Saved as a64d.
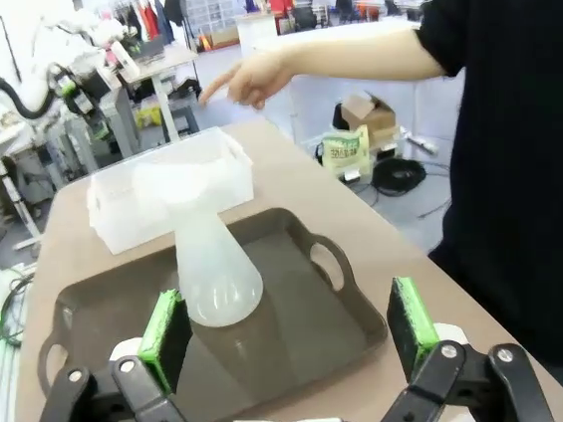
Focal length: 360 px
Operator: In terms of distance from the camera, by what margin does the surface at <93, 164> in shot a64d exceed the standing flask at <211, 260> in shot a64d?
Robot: The gap is 203 cm.
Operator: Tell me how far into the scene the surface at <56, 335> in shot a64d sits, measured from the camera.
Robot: 40 cm or so.
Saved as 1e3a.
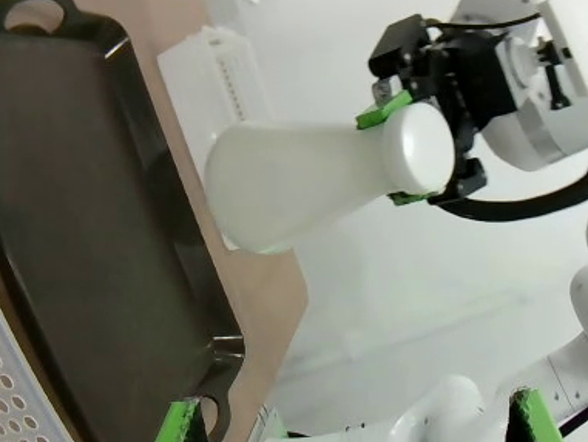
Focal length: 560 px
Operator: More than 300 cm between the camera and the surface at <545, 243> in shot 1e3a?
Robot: nope
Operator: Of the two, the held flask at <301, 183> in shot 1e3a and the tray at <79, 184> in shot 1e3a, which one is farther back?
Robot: The tray is deeper.
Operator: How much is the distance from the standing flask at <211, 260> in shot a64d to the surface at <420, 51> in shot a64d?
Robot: It comes to 39 cm.
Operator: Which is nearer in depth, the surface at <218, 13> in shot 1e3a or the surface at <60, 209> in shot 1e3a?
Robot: It looks like the surface at <60, 209> in shot 1e3a is nearer.
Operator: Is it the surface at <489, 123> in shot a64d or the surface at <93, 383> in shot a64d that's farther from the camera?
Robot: The surface at <489, 123> in shot a64d is the more distant one.
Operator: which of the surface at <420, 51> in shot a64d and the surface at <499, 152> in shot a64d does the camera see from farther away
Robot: The surface at <420, 51> in shot a64d, it's more distant.
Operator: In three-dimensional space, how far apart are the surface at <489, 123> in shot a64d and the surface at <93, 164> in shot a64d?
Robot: Straight line: 262 cm.
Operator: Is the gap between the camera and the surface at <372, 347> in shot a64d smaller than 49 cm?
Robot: yep
